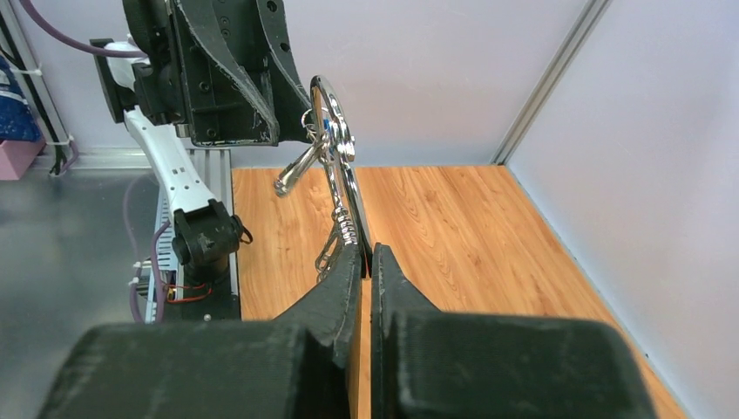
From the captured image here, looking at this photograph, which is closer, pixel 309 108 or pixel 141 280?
pixel 309 108

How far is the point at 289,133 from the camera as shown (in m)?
0.241

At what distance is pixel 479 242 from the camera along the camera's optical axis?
2.635 feet

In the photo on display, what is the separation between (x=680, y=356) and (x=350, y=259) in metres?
0.825

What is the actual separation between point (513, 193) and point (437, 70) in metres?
0.372

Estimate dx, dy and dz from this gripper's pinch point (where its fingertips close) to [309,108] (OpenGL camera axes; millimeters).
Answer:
(-28, 78, -78)

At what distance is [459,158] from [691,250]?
1.744 ft

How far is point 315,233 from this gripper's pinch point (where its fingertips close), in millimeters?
577

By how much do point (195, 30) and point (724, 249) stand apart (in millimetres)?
799

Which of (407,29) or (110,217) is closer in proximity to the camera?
(110,217)

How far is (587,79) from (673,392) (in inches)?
24.73

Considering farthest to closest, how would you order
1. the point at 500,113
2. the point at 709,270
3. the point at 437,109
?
the point at 500,113, the point at 437,109, the point at 709,270

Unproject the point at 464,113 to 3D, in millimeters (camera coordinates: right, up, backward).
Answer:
(239, 228, -906)

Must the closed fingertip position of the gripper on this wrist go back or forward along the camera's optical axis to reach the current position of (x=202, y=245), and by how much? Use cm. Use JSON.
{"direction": "forward", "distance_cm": 34.3}

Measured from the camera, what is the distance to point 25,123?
2.033 feet

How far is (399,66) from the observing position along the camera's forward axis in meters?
0.770

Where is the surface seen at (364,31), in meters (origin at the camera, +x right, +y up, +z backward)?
(-0.002, 0.328, -0.698)

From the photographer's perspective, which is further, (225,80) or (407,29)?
(407,29)

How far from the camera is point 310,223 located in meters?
0.733

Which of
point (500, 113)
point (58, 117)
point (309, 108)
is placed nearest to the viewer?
point (309, 108)

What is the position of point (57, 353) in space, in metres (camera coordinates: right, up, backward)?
(-0.401, -0.190, -0.481)

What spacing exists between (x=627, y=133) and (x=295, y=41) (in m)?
0.666

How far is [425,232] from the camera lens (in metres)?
0.786

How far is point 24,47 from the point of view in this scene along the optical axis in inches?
22.38

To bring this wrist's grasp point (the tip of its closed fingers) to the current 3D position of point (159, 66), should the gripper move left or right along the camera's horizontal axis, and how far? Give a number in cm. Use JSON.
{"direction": "left", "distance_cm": 16.8}

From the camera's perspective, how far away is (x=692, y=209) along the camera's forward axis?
0.638 meters

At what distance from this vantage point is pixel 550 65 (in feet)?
2.837
